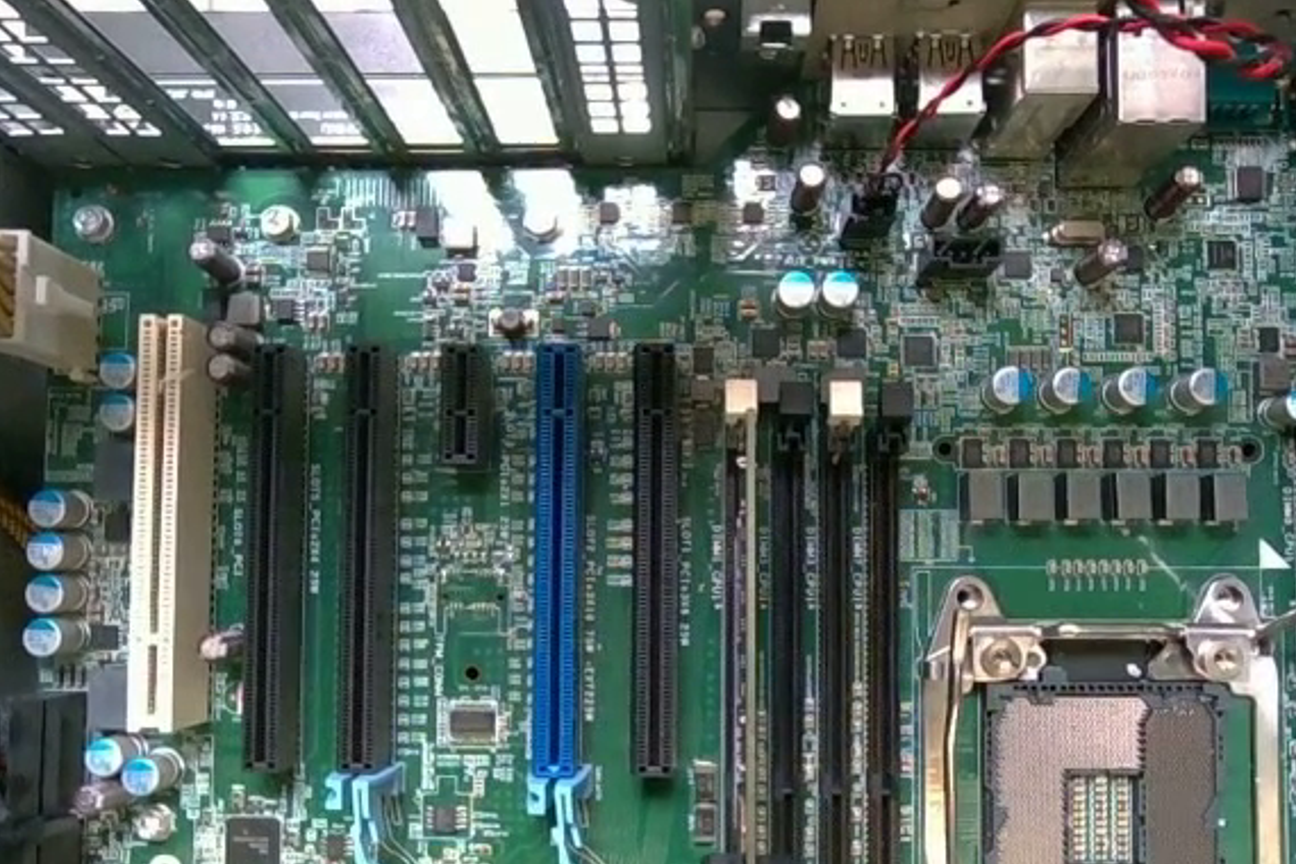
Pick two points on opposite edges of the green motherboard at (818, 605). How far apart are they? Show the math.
Real size ≈ 23.6 cm
Opposite edges: (207, 620), (1294, 595)
Size in the image = √((1294 - 207)² + (620 - 595)²) = 1087 px
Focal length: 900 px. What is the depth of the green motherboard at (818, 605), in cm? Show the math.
Distance = focal length × real size / size in the image = 900 × 23.6 / 1087 = 19.5 cm
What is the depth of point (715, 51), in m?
0.181
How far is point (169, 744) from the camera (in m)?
0.193
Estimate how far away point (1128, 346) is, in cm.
19.5
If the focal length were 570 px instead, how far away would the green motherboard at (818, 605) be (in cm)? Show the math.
Distance = focal length × real size / size in the image = 570 × 23.6 / 1087 = 12.4 cm
